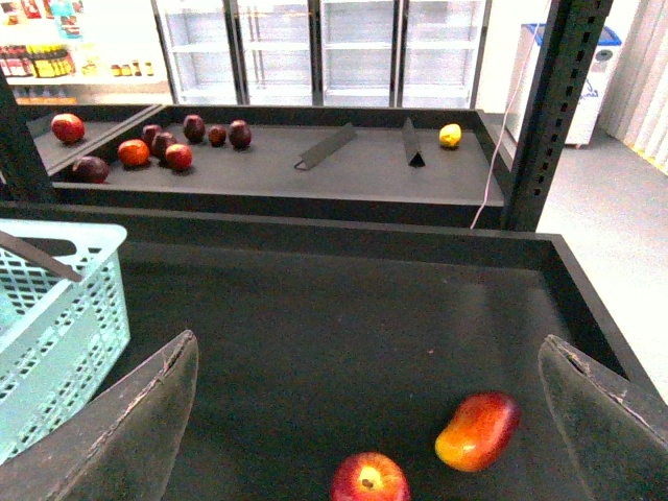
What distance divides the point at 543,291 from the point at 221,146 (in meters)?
1.060

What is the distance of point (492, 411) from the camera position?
0.471 m

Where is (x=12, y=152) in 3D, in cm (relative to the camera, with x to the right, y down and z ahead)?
(-66.7, -21.3, 85.3)

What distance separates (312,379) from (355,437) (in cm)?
10.7

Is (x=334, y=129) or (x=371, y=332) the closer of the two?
(x=371, y=332)

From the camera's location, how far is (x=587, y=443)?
0.084 meters

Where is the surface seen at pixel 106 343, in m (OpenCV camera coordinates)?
(-0.305, 0.119, 0.555)

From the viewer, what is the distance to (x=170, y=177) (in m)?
1.161

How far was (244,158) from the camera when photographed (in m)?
1.283

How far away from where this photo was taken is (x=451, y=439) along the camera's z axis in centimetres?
45.8

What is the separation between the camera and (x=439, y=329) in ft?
2.178

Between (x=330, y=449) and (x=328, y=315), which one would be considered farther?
(x=328, y=315)

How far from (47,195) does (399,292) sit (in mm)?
824

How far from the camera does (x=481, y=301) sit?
0.721 meters

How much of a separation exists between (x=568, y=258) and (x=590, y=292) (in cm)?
9.7

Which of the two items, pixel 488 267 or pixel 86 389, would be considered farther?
pixel 488 267

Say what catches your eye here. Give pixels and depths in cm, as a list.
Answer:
- apple (371, 479): 40.1 cm
- orange-red fruit (478, 430): 45.4 cm

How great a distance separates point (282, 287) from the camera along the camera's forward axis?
75.3 centimetres
